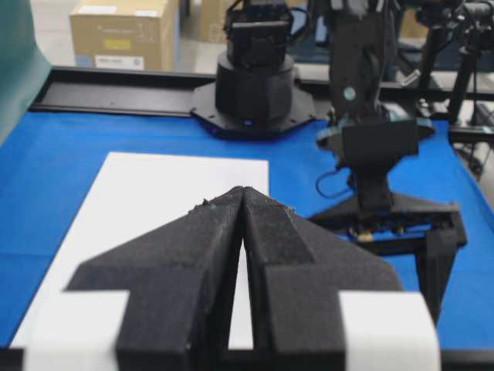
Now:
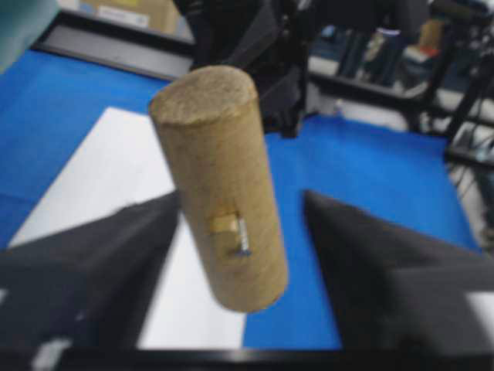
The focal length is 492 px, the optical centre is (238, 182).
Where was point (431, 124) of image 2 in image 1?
[431, 107]
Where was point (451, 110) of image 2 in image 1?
[449, 91]
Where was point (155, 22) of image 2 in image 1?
[150, 61]
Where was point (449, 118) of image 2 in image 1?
[448, 99]
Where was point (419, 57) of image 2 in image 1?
[415, 44]
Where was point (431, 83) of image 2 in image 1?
[422, 68]
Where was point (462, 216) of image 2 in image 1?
[477, 194]
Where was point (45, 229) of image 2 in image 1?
[65, 280]
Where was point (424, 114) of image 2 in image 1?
[422, 100]
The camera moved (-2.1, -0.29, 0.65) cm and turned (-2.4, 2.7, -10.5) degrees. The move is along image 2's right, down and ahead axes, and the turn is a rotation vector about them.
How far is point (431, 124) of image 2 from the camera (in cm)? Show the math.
Same point in image 1: (431, 107)
Lens distortion: small
Without the rotation = (431, 107) rotated by (2.4, -2.7, 10.5) degrees = (418, 121)
Disparity in x = 418 - 431 = -13 px
Pixels from centre = 418 - 238 = 180 px
Depth = (focal length · move right - pixels from centre · move ahead) / disparity = (492 · (-2.1) - 180 · 0.65) / (-13) = (-1033.2 - 117) / (-13) = -1150.2 / (-13) = 88.5 cm
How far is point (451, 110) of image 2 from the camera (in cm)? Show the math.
Same point in image 1: (449, 91)
Lens distortion: small
Without the rotation = (449, 91) rotated by (2.4, -2.7, 10.5) degrees = (438, 109)
Disparity in x = 438 - 451 = -13 px
Pixels from centre = 438 - 238 = 200 px
Depth = (focal length · move right - pixels from centre · move ahead) / disparity = (492 · (-2.1) - 200 · 0.65) / (-13) = (-1033.2 - 130) / (-13) = -1163.2 / (-13) = 89.5 cm
